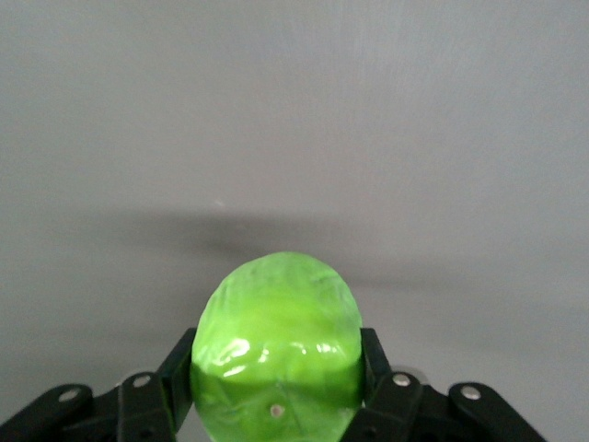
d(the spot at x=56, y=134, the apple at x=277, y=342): 26.8 cm.
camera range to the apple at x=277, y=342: 11.7 cm.
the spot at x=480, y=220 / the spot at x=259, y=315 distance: 22.9 cm.
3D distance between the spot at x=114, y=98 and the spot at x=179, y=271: 14.6 cm.
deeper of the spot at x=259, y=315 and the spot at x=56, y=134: The spot at x=56, y=134.
